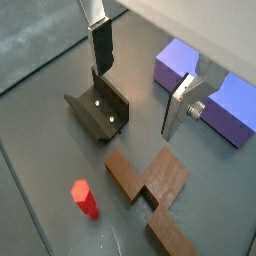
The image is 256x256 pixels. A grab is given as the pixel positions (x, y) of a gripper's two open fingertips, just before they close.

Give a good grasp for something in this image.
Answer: [[72, 214], [97, 186]]

